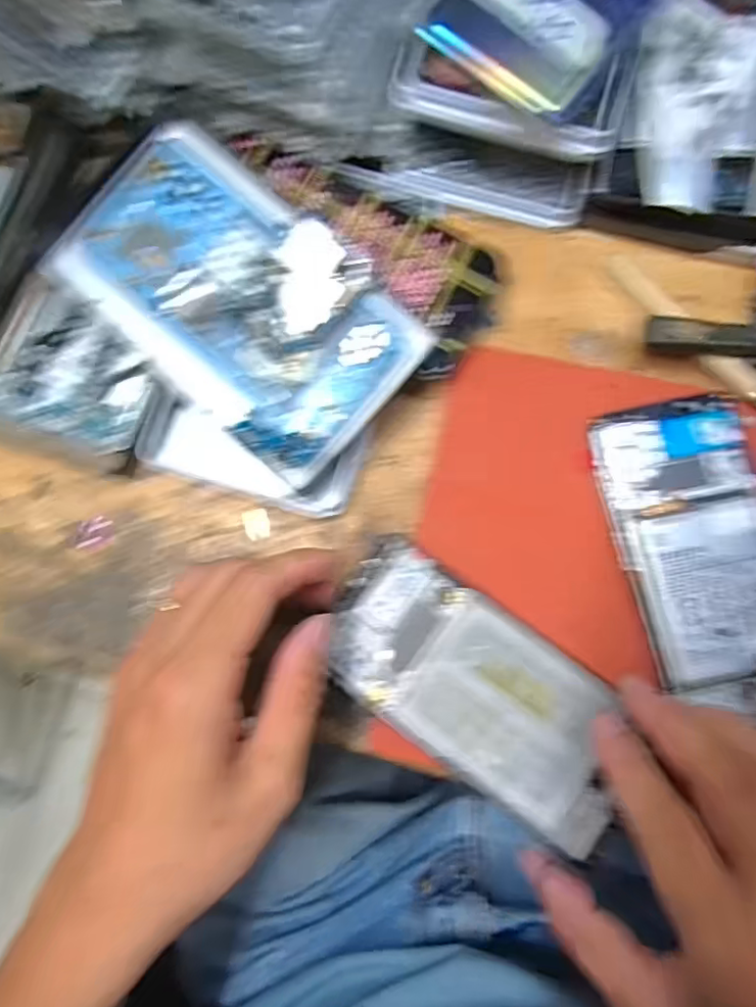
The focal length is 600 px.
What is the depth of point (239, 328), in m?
0.27
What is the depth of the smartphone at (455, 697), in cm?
26.8
